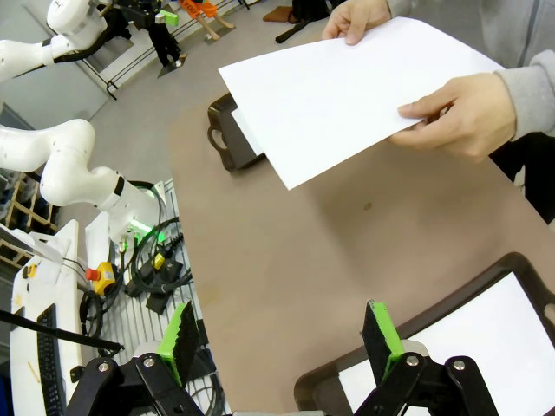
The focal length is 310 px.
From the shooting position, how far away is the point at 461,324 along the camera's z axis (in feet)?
1.212

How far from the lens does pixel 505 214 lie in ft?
1.353

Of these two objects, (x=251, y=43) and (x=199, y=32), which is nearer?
(x=251, y=43)

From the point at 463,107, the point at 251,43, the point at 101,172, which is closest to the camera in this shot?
the point at 463,107

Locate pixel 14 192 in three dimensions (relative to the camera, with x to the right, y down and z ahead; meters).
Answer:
(-2.670, -0.253, 2.327)

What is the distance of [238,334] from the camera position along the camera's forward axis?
505 mm

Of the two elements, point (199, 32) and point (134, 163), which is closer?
point (134, 163)

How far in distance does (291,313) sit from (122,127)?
3.268 m

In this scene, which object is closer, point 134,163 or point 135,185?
point 135,185

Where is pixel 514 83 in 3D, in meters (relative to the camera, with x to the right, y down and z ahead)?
(0.234, -0.134, 0.228)

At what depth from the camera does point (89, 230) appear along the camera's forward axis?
1.074m

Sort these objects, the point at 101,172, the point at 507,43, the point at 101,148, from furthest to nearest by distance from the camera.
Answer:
the point at 101,148, the point at 101,172, the point at 507,43

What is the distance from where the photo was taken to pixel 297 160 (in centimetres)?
28.1

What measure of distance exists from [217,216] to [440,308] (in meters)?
0.462

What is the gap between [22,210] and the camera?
2359 mm

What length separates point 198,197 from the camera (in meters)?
0.698

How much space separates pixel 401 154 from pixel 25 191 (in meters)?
3.713

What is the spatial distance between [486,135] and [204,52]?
348.6cm

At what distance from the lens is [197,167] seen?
74.9 cm

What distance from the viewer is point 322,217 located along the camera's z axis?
0.546 m

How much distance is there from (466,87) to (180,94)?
2974mm

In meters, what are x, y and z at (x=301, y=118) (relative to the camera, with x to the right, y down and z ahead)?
(0.022, -0.102, 0.310)

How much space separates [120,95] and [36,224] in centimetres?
199.8
